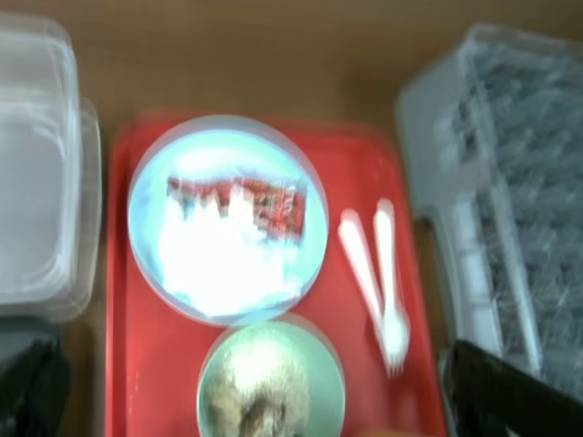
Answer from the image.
Could you tell me how far apart the surface at (559, 328) and the surface at (18, 121) really are? Roughly is fine. Tell me briefly.
Best guess: 596 millimetres.

Depth to the surface at (118, 129), please. Roughly is fine. Tell me briefly.
About 361 millimetres from the camera.

Tell me the distance from the camera to the surface at (465, 409). Roughly is fine. Answer in a sentence.
The depth is 89 millimetres.

Compare the depth of the surface at (480, 90) and the surface at (312, 276). Which is farther? Answer in a sentence.
I think the surface at (480, 90).

How far away does the surface at (559, 328) sit from the point where this was shot? Roughly is fine. Answer in a sentence.
That's 466 millimetres.

is the surface at (18, 121) nearer to camera compared to the surface at (458, 131)
(yes/no)
yes

Between the surface at (480, 90) and the surface at (118, 129), how far is it? Roughly is fine. Answer in a sentence.
It's about 379 millimetres.

